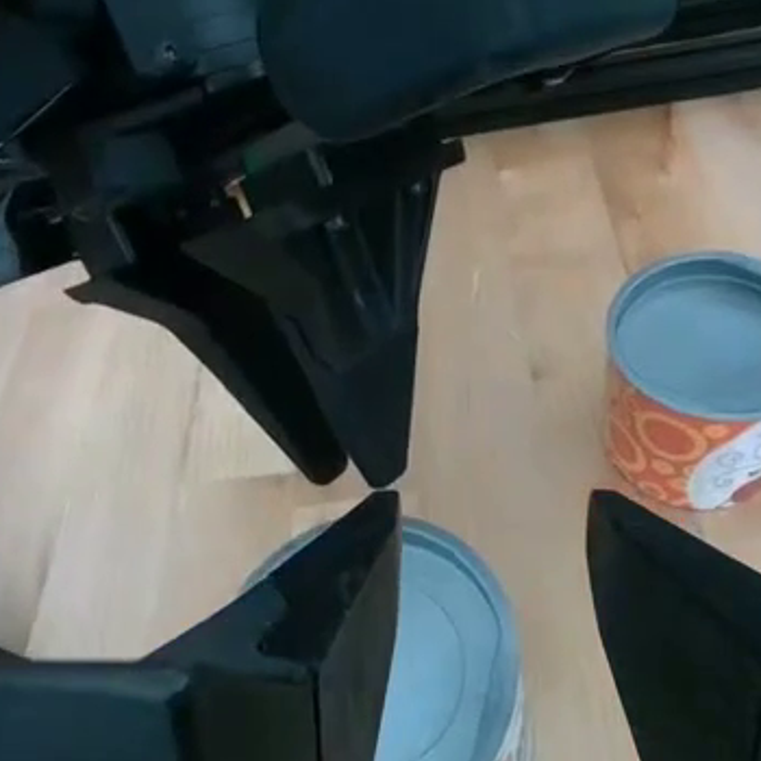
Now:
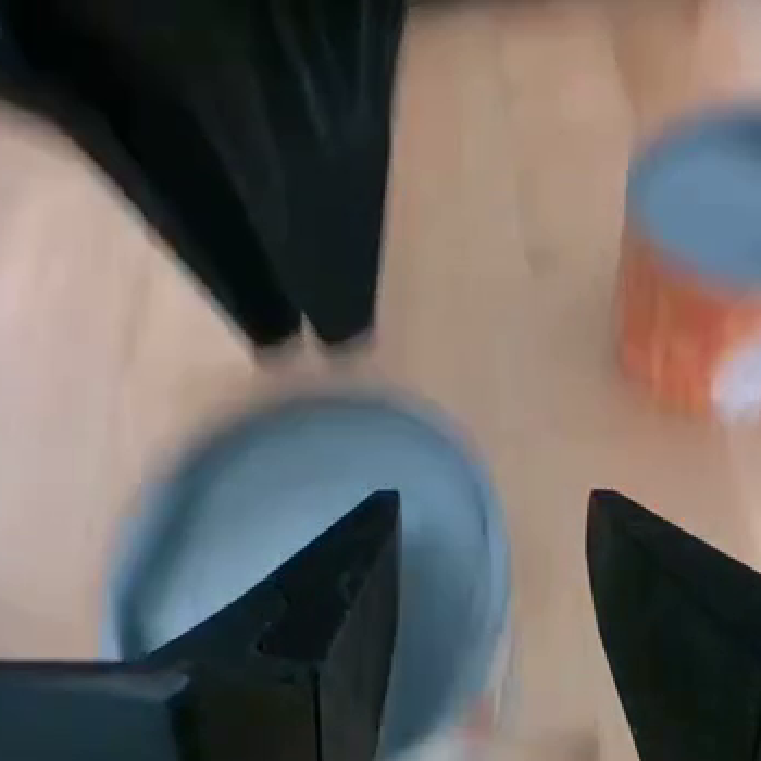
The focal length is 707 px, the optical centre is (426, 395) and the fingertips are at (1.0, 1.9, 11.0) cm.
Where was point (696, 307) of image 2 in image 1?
[669, 425]
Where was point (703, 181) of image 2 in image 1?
[671, 315]
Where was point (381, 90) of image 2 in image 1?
[411, 295]
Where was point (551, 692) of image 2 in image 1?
out of view
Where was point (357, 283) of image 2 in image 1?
[397, 444]
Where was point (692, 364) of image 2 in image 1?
[670, 473]
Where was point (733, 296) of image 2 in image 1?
[700, 416]
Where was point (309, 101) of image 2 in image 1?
[361, 311]
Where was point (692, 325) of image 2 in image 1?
[667, 440]
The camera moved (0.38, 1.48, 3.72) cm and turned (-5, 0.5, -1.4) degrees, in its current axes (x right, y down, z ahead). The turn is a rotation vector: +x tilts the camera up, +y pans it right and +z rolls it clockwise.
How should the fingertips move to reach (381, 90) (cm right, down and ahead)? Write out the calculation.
Match in image 1: (411, 295)
Lens distortion: small
Corrected for the turn = (411, 295) rotated by (5, -0.5, 1.4) degrees = (408, 231)
Disparity in y = 231 - 90 = 141 px
Pixels from centre = 231 - 395 = -164 px
Depth = (focal length * move down - pixels from centre * move ahead) / disparity = (707 * 1.48 - (-164) * 3.72) / 141 = (1046.36 - (-610.08)) / 141 = 1656.44 / 141 = 11.7 cm
Right of the camera = (x - centre x) * depth / focal length = (381 - 426) * 11.7 / 707 = -0.7 cm
Down from the camera = (y - centre y) * depth / focal length = (90 - 395) * 11.7 / 707 = -5.0 cm
Offset = (right, down, depth) - fingertips = (-0.7, -5.0, 11.7) - (1.0, 1.9, 11.0) = (-1.7, -6.9, 0.7) cm
Between the fingers? no
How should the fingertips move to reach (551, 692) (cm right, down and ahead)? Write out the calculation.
Match in image 1: out of view, so can't triangulate
Depth: about 17.1 cm
Right of the camera = (x - centre x) * depth / focal length = (551 - 426) * 17.1 / 707 = 3.0 cm
Down from the camera = (y - centre y) * depth / focal length = (692 - 395) * 17.1 / 707 = 7.2 cm
Offset = (right, down, depth) - fingertips = (3.0, 7.2, 17.1) - (1.0, 1.9, 11.0) = (2.0, 5.3, 6.1) cm
Between the fingers? no
